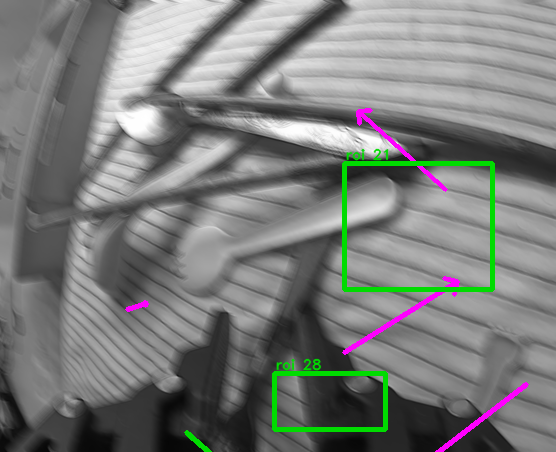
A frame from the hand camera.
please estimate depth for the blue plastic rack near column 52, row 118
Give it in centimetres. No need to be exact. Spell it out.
Twenty centimetres.
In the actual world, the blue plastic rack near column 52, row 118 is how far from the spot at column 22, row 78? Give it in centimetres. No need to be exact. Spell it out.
Twenty-four centimetres.
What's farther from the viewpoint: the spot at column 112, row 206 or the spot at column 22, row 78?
The spot at column 22, row 78.
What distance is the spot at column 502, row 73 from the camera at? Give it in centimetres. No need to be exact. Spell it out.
Eight centimetres.
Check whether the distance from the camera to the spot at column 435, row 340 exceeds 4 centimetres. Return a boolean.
True
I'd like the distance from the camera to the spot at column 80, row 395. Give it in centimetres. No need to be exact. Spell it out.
Twenty-one centimetres.
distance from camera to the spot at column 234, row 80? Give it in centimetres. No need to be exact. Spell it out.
Fourteen centimetres.
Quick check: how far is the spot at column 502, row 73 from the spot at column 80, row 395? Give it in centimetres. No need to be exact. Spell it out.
Thirty-three centimetres.
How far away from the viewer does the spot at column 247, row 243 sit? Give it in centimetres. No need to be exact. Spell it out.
Thirteen centimetres.
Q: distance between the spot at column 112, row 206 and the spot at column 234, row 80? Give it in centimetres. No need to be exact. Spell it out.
Eight centimetres.
